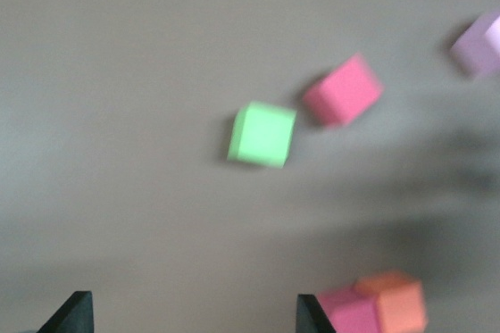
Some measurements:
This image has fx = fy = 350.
Going sideways from the left border of the picture to the green block @ x=262, y=129, would the path cross the orange block @ x=402, y=312's horizontal position?
Options: yes | no
Answer:
no
In the camera image, which way should you move to go from the orange block @ x=402, y=312 toward the green block @ x=262, y=129, right or left?
Options: left | right
Answer:
left
